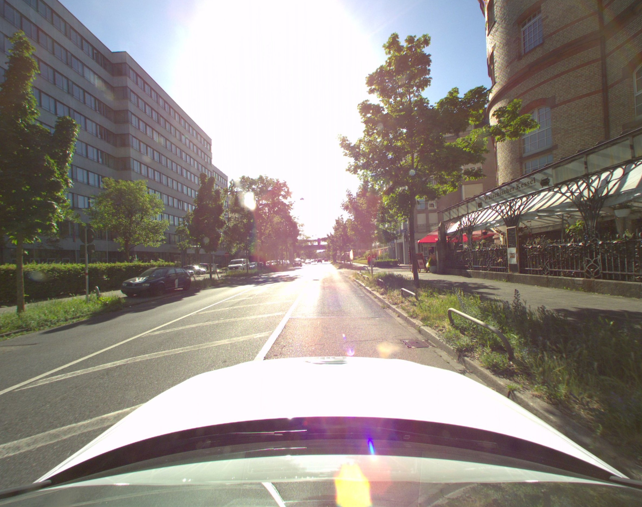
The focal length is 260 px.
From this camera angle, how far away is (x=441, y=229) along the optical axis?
15401 millimetres

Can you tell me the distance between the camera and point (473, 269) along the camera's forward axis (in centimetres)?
1244

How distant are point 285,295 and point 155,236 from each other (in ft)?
88.1

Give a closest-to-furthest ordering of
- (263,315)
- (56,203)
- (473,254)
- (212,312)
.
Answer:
(263,315) → (212,312) → (56,203) → (473,254)

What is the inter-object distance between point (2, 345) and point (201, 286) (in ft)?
38.3

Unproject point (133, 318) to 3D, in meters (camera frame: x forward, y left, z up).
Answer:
(8.14, 5.79, -2.00)

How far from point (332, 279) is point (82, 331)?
13877 millimetres

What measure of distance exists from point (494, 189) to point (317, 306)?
827cm

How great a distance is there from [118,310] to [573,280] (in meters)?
14.9

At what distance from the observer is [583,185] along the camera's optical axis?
831 centimetres

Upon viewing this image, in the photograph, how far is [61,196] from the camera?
8.48m

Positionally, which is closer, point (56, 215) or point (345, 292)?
point (56, 215)

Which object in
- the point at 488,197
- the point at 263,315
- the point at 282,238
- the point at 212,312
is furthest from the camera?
the point at 282,238

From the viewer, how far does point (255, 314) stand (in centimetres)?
743

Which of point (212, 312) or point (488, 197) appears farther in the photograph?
point (488, 197)

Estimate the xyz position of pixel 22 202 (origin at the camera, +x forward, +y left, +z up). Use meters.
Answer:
(7.54, 8.49, 1.43)

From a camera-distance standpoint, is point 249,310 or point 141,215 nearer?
point 249,310

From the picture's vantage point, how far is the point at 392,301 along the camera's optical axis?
827cm

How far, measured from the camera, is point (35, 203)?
783cm

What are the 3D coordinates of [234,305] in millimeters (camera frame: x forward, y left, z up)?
(8928, 2939, -1753)

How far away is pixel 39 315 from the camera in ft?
26.0

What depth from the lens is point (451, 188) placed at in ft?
29.7

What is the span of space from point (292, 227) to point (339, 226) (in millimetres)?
18255
